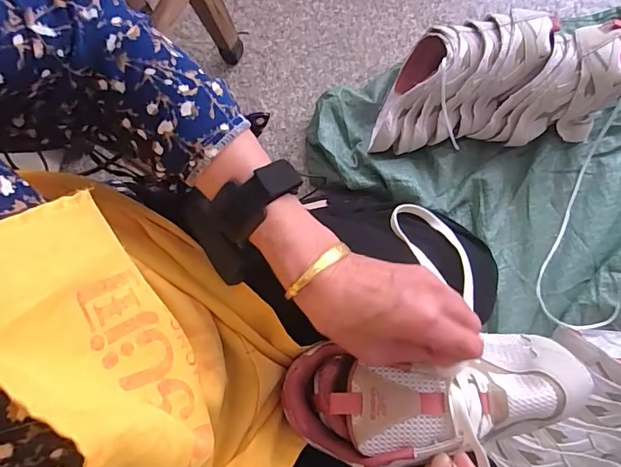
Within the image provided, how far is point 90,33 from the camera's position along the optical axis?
0.900 feet

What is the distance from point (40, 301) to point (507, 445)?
2.014ft

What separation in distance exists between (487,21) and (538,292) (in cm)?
48.3

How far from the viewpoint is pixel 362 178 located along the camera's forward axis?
0.778 meters

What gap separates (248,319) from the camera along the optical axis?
358mm

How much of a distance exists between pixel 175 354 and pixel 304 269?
9.6cm

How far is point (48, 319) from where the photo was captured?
0.227 meters

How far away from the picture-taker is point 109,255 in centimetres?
27.2

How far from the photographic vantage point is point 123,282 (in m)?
0.270

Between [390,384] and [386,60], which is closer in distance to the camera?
[390,384]

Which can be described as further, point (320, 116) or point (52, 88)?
point (320, 116)

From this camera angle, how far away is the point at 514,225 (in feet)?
2.552

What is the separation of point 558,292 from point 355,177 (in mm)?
413

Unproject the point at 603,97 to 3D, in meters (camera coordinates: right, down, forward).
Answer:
(0.497, -0.230, 0.705)

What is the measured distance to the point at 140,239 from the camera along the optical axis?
34.6 cm

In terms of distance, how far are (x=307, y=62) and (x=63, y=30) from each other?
0.706 meters

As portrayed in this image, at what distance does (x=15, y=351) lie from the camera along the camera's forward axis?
0.685ft

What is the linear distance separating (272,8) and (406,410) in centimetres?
89.2

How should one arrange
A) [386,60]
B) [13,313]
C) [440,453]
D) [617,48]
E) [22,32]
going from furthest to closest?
[386,60] > [617,48] > [440,453] > [22,32] > [13,313]

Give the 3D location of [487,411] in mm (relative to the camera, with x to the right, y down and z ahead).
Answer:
(137, 137, 327)

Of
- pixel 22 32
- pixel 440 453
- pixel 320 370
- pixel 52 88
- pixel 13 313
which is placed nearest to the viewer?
pixel 13 313

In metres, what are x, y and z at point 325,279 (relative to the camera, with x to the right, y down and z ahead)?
(0.011, 0.031, 0.296)
